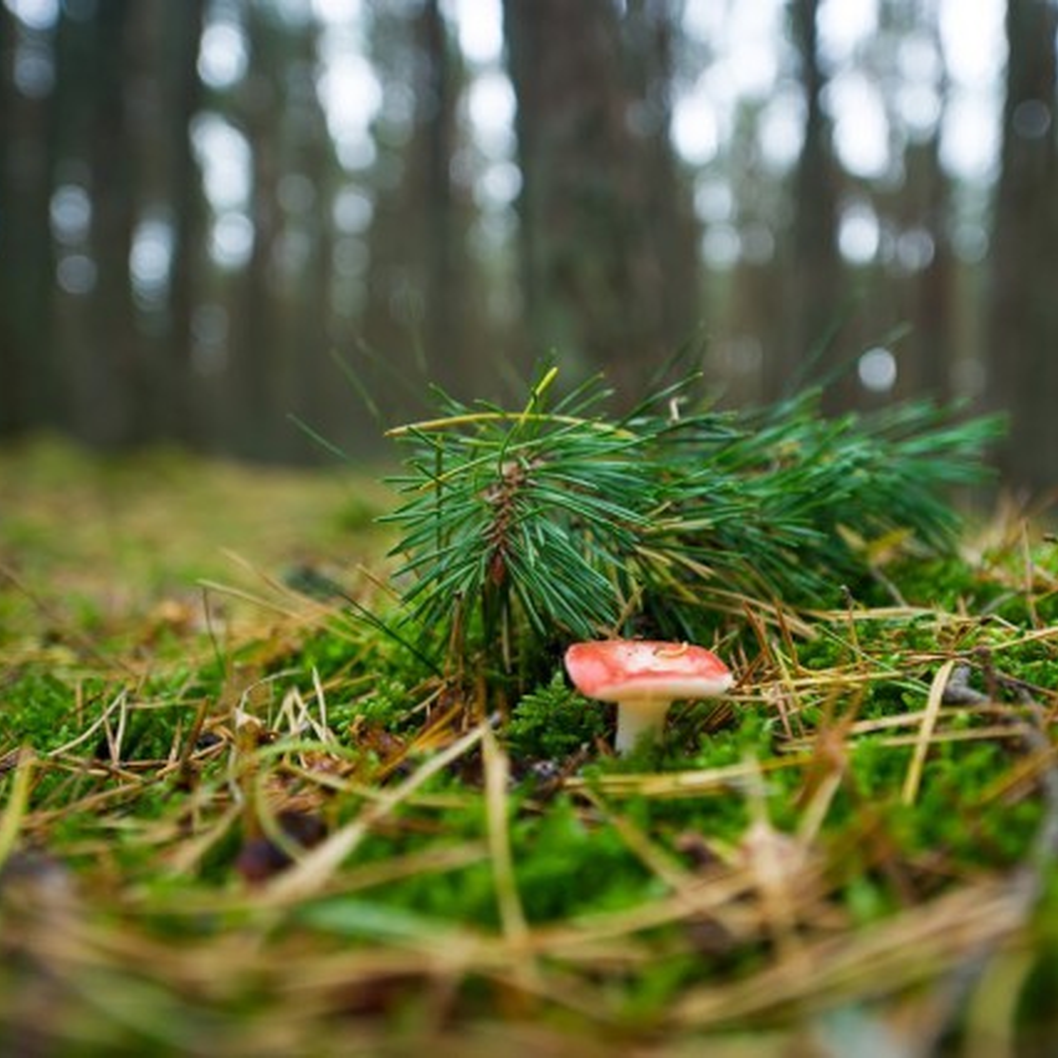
how long is the small mushroom seen at x=644, y=679 actually, not in the image
(Unit: m) No need to be exact.
0.04
Which of the two, the pine sprig seen at x=654, y=510 or the small mushroom seen at x=644, y=679, is further from the camera?
pine sprig
